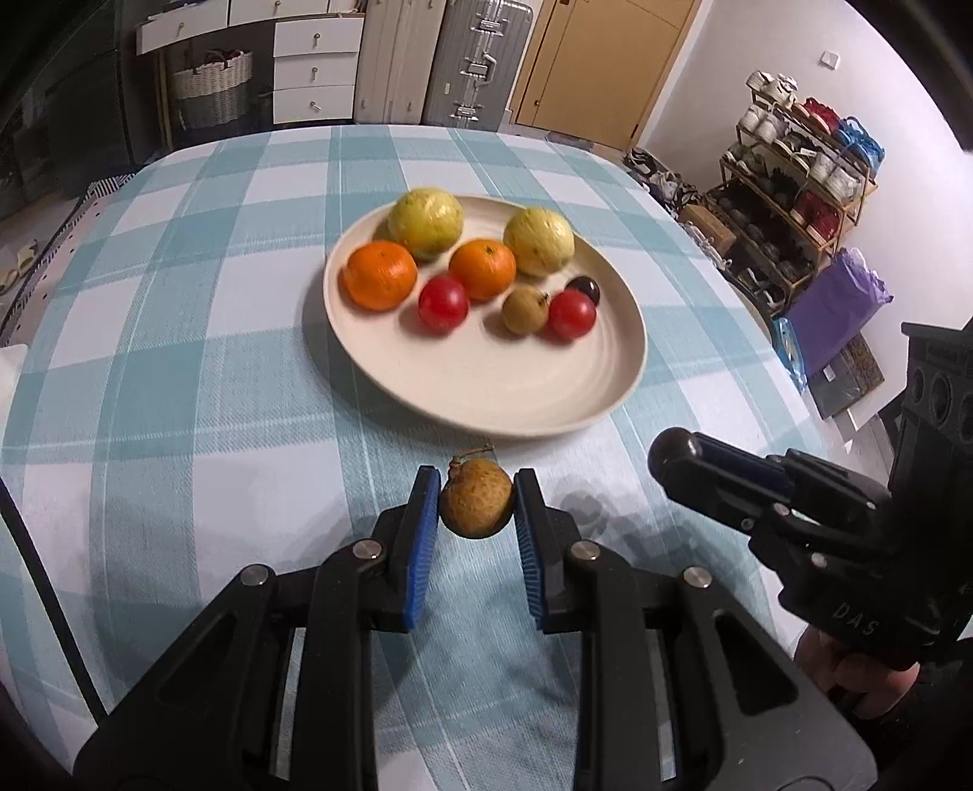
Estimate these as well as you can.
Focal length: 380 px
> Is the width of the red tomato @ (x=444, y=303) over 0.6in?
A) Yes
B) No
A
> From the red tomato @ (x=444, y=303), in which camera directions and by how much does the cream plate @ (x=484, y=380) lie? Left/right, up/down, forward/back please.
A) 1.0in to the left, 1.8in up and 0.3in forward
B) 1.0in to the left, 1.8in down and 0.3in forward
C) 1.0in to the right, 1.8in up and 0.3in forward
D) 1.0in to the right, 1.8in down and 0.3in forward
D
